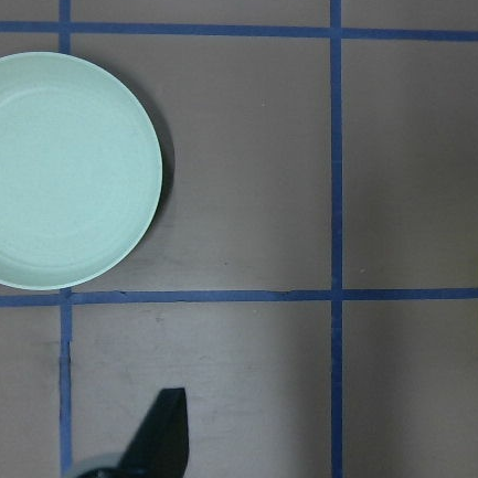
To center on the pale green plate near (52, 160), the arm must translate left.
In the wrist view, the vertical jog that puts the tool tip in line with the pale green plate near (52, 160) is 2.9 inches up.
